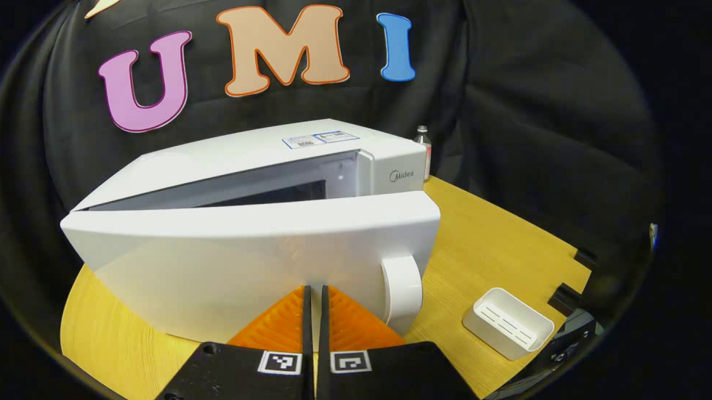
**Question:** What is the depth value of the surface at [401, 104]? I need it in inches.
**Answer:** 27.0 inches

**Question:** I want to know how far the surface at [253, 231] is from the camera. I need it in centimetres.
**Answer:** 10.9 centimetres

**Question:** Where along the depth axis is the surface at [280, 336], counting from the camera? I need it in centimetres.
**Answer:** 8.3 centimetres

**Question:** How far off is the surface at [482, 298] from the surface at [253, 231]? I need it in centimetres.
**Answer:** 31.2 centimetres

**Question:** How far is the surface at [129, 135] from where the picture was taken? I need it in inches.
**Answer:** 14.1 inches

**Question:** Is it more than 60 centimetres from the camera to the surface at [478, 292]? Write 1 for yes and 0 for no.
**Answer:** 0

